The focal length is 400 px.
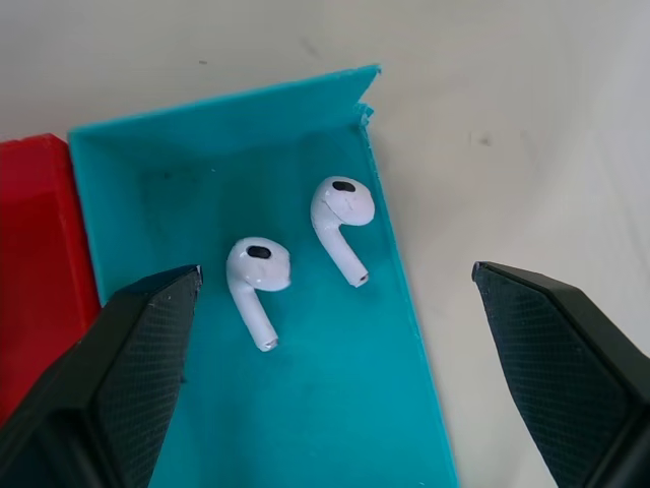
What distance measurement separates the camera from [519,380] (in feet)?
0.27

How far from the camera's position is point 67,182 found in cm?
11.6

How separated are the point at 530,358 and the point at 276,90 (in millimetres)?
92

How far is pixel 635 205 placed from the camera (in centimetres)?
17.0

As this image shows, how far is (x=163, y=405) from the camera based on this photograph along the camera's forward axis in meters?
0.08

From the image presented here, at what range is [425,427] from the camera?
0.15 meters

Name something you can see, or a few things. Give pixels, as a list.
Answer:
- blue tray (335,408)

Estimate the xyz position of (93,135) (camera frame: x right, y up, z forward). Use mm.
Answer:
(-67, 32, 117)

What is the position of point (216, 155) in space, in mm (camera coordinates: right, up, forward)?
(-40, 34, 153)

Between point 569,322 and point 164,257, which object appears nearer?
point 569,322

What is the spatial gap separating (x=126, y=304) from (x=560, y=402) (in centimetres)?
7.9

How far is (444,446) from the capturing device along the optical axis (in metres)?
0.15

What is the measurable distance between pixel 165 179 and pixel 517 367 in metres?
0.13

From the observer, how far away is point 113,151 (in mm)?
129

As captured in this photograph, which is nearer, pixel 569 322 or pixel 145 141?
pixel 569 322

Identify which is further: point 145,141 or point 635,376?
point 145,141

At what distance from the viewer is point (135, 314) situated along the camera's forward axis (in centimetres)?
7.0

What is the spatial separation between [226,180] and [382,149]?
6.2 centimetres
